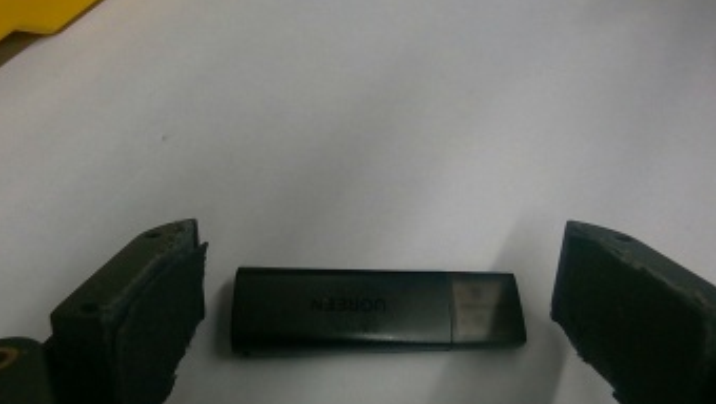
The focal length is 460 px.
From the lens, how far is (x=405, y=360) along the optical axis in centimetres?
10.2

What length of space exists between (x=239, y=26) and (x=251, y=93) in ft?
0.095

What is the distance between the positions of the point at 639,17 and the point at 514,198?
3.61 inches

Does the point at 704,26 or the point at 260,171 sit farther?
the point at 704,26

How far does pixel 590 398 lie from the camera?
0.330ft

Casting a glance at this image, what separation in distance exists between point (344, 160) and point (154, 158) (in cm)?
5.2

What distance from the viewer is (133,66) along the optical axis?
0.451 ft

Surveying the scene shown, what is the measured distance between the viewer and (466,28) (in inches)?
6.10

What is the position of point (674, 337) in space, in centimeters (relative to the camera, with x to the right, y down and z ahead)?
(4.5, 1.9, 6.6)

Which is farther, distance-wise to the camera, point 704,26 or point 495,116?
point 704,26

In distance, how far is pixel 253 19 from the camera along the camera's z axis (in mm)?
150

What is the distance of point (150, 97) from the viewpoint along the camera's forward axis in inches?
5.20

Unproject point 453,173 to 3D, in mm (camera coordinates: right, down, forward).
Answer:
(26, -8, 127)

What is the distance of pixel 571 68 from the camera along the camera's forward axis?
149 millimetres

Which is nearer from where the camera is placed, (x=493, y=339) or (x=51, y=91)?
(x=493, y=339)

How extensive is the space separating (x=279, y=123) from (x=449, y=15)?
0.236 feet

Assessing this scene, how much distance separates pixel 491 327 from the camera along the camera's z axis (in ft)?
0.323

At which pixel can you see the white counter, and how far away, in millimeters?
(420,123), 134 millimeters

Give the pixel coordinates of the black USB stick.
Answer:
(378, 308)
